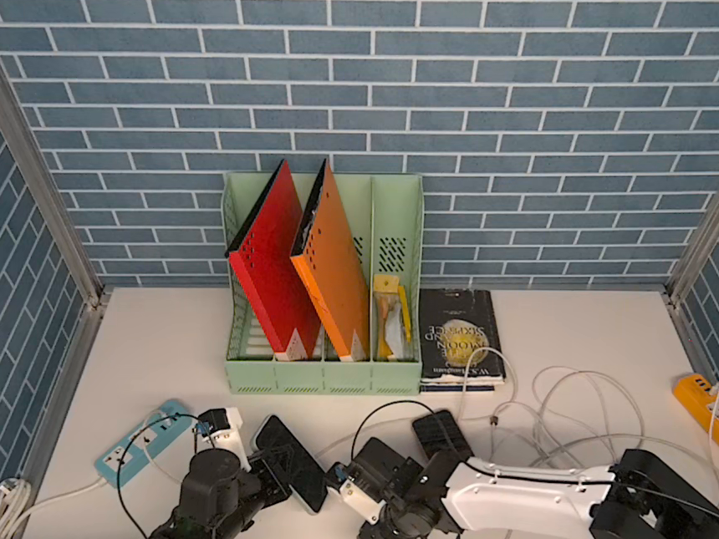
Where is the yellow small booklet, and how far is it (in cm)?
(394, 310), 115.0 cm
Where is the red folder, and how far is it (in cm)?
(260, 252), 88.5 cm
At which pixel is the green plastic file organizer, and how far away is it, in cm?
(383, 215), 109.0 cm
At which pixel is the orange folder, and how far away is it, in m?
(323, 255), 0.892 m
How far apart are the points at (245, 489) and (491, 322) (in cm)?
59.0
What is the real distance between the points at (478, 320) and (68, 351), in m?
0.790
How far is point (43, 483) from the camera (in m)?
0.964
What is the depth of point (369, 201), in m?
1.089
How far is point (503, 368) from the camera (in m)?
1.081
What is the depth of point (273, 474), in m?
0.776
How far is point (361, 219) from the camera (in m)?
1.096
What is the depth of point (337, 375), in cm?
102.3
